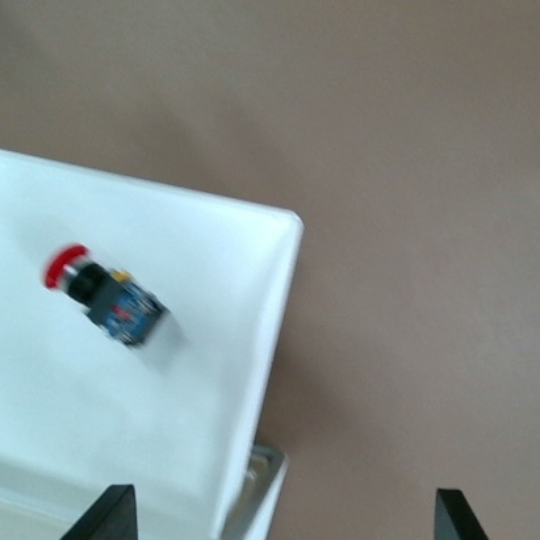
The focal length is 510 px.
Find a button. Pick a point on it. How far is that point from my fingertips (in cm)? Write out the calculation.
Where the fingertips would meet: pixel (290, 501), depth ≈ 16.4 cm
Button: pixel (104, 298), depth ≈ 34.3 cm
Forward = object depth - fingertip depth = 34.3 - 16.4 = 17.9 cm
Right of the fingertips ≈ -13.7 cm
Down from the fingertips ≈ -7.1 cm
Straight-line distance = √(forward² + right² + down²) = √(17.9² + (-13.7)² + (-7.1)²) = 23.6 cm
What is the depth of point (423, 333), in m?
0.49
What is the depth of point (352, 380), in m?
0.50
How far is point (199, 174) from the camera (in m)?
0.51
